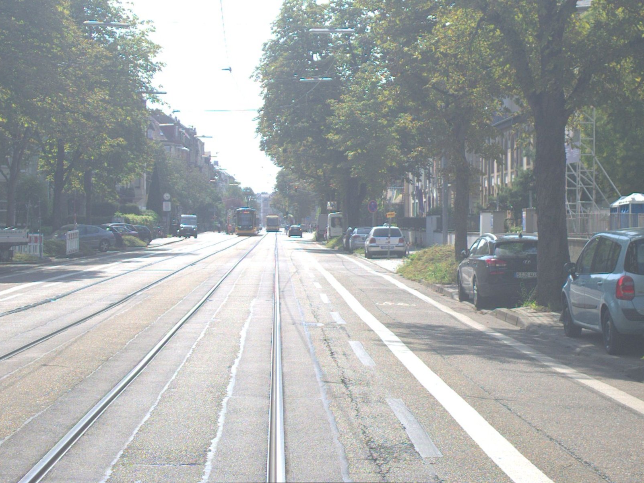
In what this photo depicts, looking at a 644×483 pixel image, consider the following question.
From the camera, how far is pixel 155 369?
14.9 m

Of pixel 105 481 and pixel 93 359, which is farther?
pixel 93 359

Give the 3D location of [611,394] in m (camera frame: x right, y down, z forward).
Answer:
(2.84, 1.50, 13.58)

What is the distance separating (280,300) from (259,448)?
1821 centimetres

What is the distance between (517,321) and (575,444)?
13.7 metres

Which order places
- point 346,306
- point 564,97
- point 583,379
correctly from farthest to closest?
point 346,306 → point 564,97 → point 583,379

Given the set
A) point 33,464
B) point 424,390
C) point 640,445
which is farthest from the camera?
point 424,390

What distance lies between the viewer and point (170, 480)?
841 cm

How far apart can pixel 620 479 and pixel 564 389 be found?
5161 mm

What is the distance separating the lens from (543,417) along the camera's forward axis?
1167 cm

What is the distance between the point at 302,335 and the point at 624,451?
30.3ft

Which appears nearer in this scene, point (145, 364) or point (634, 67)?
point (145, 364)

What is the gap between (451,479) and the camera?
8.52 m

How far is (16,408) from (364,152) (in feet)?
200

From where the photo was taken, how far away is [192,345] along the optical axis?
17304 millimetres

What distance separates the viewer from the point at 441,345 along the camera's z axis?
18.4m

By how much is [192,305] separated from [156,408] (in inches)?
564

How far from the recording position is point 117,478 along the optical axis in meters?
8.32

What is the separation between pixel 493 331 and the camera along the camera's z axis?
21446 millimetres

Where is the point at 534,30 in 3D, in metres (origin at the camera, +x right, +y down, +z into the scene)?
(3.80, -3.74, 24.69)

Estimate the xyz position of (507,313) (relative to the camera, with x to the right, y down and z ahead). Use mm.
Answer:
(3358, 1302, 24981)

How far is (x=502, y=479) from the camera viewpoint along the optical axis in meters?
8.49

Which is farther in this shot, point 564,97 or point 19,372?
point 564,97
